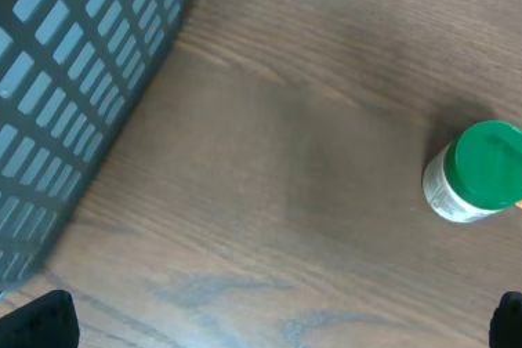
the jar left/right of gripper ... Right.
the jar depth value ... 33.1 cm.
